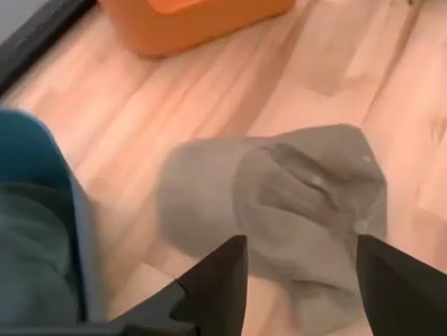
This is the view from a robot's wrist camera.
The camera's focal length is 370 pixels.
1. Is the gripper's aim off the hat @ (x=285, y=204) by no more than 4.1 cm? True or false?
False
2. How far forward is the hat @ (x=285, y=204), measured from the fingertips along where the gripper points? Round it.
Roughly 22 cm
